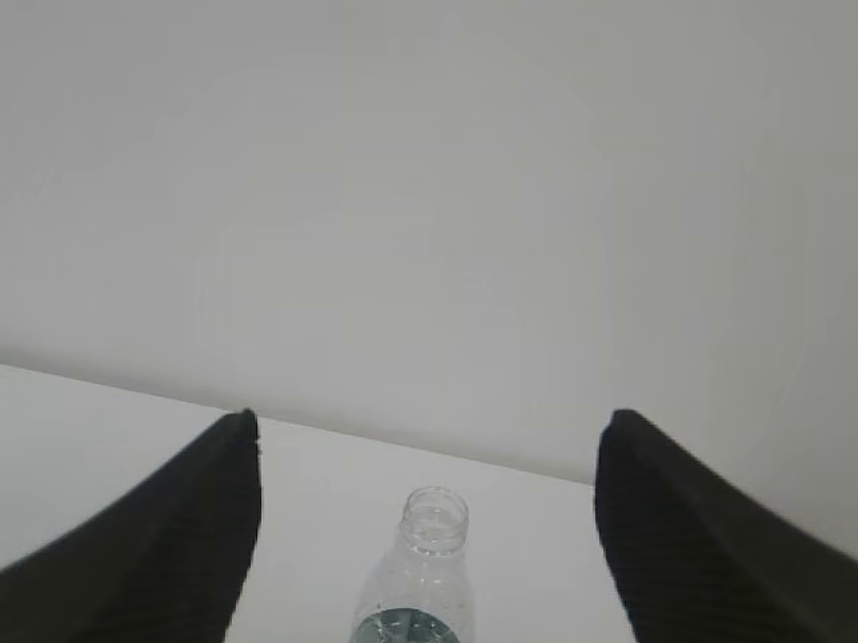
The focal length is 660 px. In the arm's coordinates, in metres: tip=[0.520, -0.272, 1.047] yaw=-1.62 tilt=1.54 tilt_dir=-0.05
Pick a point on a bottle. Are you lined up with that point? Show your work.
Bottle: pixel (418, 595)
Where the gripper would land if lowered vertically: below the image
Offset right in the image: about 0.025 m
Offset up in the image: about 0.103 m
Image right, in the arm's axes = (cos(yaw), sin(yaw)) = (cos(-1.62), sin(-1.62)) = (-0.049, -0.999)
Image up, in the arm's axes = (-sin(yaw), cos(yaw)) = (0.999, -0.049)
Move = offset right * image right + offset up * image up = 0.025 * (-0.049, -0.999) + 0.103 * (0.999, -0.049) = (0.102, -0.030) m
Target = tip + move = (0.520, -0.272) + (0.102, -0.030) = (0.622, -0.302) m
Length of the move = sqrt(0.102^2 + (-0.030)^2) = 0.106 m
Lined up (within 0.02 m)? 0.106 >= 0.02, so no
